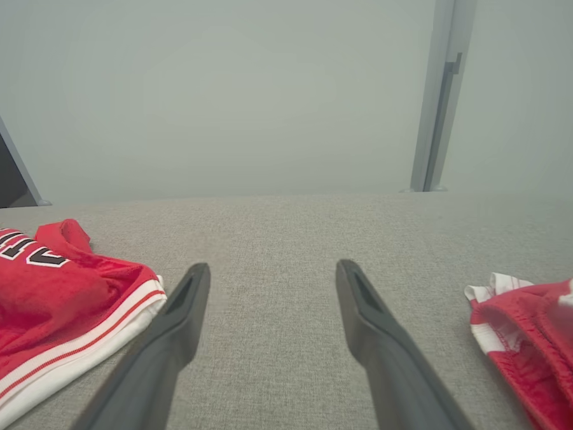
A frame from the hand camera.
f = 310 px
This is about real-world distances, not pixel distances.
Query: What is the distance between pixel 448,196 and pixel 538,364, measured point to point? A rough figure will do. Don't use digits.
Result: Two hundred fifty-eight millimetres.
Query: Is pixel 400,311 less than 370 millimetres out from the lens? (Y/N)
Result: Y.
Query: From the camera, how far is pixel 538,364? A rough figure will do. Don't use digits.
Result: One hundred seventy-eight millimetres.
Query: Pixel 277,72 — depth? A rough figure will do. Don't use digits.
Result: Six hundred millimetres.
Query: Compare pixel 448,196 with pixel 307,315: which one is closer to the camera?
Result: Pixel 307,315.
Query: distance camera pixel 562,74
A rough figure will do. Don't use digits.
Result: Five hundred seventy-five millimetres.
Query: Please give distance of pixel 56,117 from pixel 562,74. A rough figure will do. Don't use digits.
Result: One thousand eleven millimetres.
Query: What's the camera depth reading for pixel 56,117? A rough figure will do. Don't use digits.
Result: Six hundred sixty-four millimetres.
